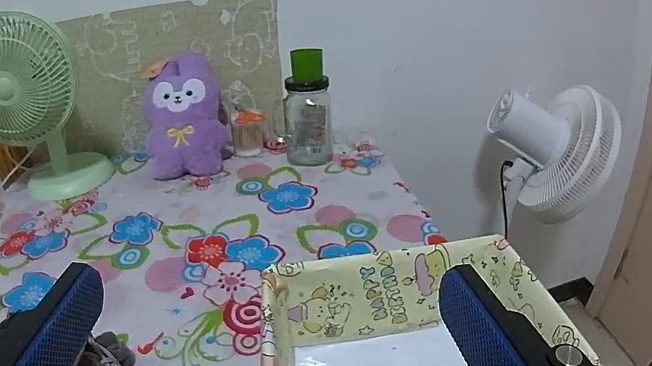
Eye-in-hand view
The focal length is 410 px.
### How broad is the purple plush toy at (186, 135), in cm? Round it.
Roughly 12 cm

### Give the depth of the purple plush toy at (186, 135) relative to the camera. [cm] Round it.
Roughly 65 cm

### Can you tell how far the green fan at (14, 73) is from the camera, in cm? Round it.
Roughly 50 cm

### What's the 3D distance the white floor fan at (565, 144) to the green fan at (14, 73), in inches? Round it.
Roughly 37 in

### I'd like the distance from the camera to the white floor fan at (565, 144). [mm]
Roughly 624 mm

